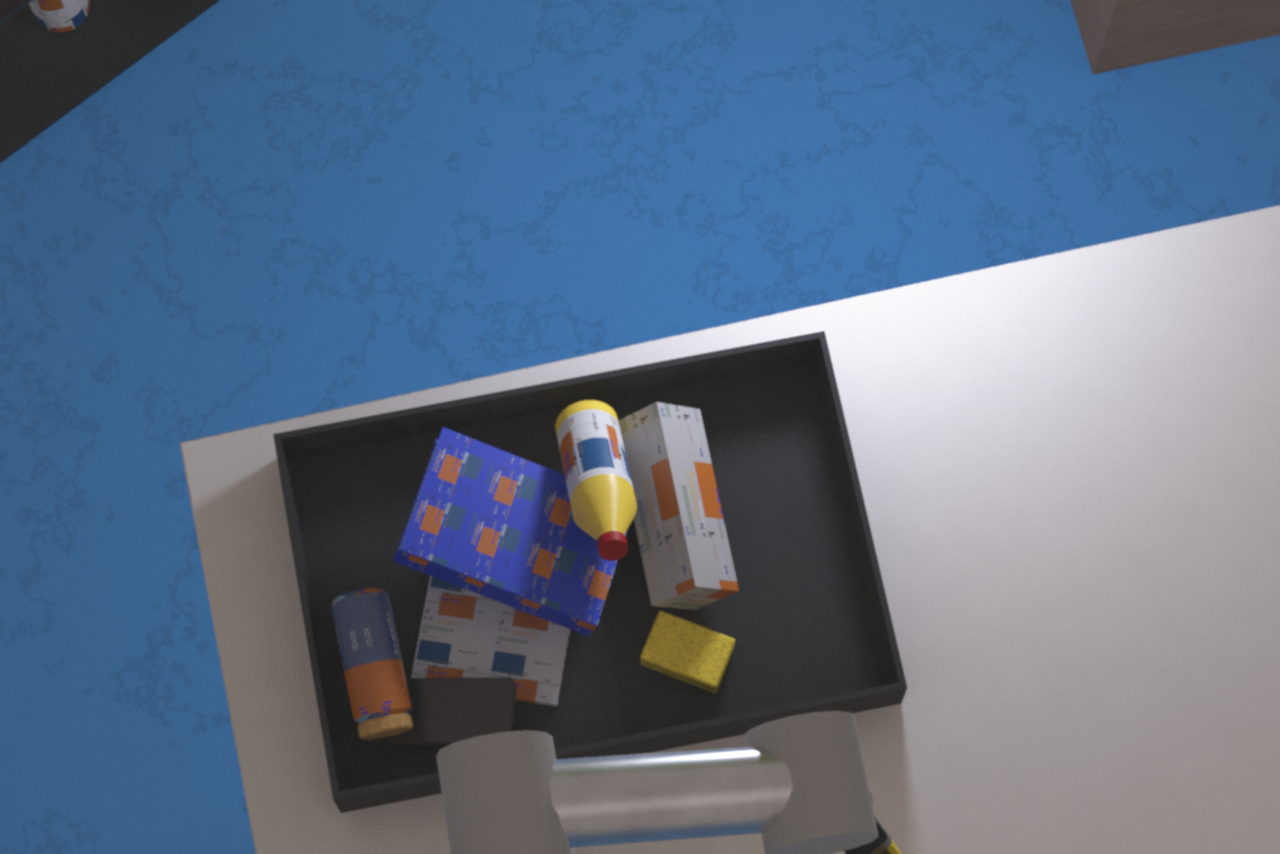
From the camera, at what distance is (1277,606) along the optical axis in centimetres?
301.6

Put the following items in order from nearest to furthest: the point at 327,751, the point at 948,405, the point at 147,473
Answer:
1. the point at 327,751
2. the point at 948,405
3. the point at 147,473

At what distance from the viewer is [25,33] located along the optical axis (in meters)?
3.98

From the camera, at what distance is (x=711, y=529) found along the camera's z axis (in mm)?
2981

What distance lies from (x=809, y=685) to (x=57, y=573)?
1213 millimetres

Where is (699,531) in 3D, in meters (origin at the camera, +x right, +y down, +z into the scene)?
(0.062, 0.110, 2.964)

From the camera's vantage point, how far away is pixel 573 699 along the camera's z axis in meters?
2.99

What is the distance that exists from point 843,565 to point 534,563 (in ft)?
1.12

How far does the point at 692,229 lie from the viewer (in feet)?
12.76

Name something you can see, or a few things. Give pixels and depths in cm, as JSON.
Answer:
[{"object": "sponge", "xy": [687, 652], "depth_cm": 296.3}, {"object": "book", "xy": [504, 534], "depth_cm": 293.5}]

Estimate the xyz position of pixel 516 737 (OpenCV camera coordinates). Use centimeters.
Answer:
(-10.0, 25.2, 229.5)

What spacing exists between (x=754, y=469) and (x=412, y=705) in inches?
17.72

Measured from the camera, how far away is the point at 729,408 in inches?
121.52

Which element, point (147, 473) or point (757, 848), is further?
point (147, 473)

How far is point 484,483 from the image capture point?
2.95m

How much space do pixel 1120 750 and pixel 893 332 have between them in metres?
0.52

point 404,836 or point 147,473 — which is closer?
point 404,836

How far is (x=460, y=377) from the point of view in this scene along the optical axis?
12.541ft
